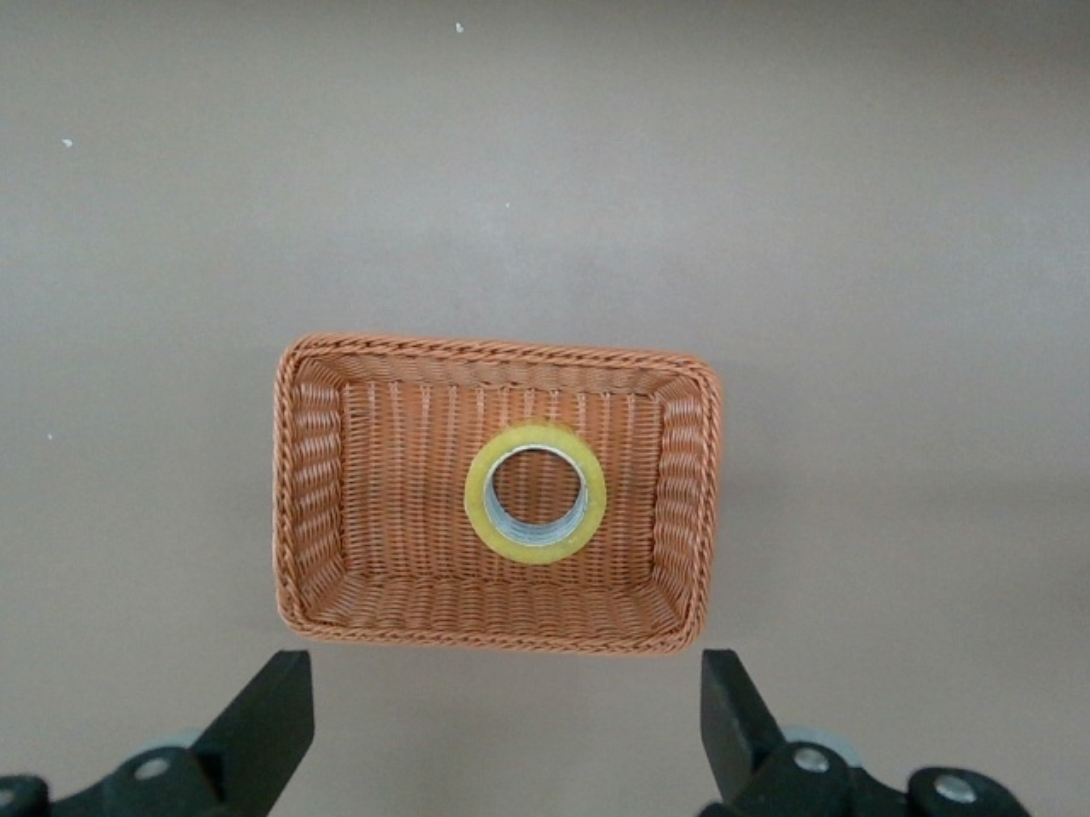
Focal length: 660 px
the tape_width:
10.9 centimeters.
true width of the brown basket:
23.6 centimeters.
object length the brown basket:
33.7 centimeters.
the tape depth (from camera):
52.4 centimeters.
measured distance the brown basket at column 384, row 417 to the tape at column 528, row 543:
16.2 centimeters.
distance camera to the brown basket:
55.7 centimeters.
